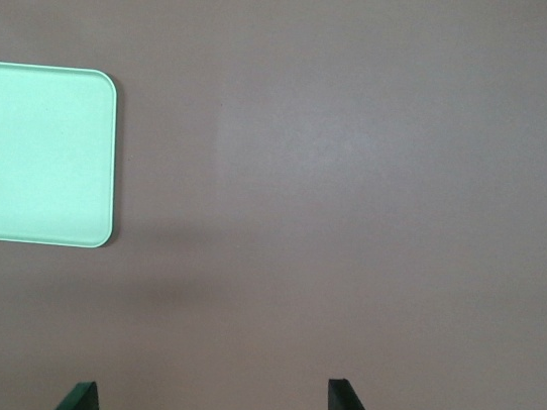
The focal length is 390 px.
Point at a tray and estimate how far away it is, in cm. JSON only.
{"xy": [13, 138], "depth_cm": 59.0}
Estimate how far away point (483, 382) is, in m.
0.644
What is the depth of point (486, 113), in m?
0.571
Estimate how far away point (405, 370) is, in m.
0.643
